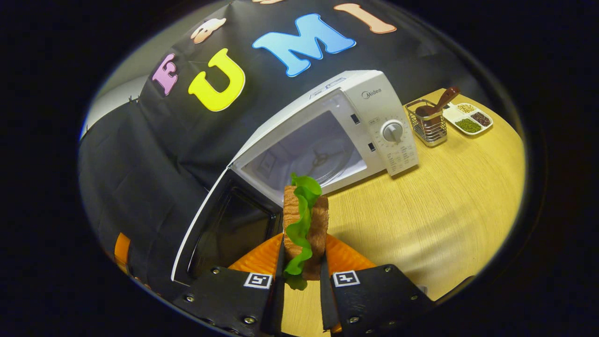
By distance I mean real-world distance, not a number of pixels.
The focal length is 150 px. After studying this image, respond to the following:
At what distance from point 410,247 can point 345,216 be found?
0.540 feet

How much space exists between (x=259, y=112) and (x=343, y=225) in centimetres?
58.2

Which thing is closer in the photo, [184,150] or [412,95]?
[412,95]

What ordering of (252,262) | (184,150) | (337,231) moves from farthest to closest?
(184,150) > (337,231) > (252,262)

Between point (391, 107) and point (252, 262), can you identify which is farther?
point (391, 107)

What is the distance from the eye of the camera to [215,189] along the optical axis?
0.891 ft

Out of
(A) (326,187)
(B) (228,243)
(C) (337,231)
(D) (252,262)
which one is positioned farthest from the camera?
(A) (326,187)

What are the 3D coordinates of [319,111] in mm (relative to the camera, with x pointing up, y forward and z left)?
(112, 225, -31)

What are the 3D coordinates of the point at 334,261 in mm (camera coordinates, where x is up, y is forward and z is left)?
(-72, 86, -24)

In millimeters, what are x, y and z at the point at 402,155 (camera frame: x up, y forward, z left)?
(38, 252, -206)

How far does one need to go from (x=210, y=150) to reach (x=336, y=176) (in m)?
0.708

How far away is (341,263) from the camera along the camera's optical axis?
0.082m

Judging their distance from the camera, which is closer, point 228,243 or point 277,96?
point 228,243

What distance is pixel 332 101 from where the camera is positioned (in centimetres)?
21.1

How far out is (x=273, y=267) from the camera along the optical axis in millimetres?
80

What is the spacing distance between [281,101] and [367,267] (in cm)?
63.3

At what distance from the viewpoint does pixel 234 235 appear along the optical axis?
0.844 feet

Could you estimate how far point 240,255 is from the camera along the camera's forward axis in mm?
239

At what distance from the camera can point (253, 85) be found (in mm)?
509

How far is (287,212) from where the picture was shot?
0.392 ft

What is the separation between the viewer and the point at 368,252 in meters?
0.213

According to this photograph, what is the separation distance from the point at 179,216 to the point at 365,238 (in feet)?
4.114

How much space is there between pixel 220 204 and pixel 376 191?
13.21 inches
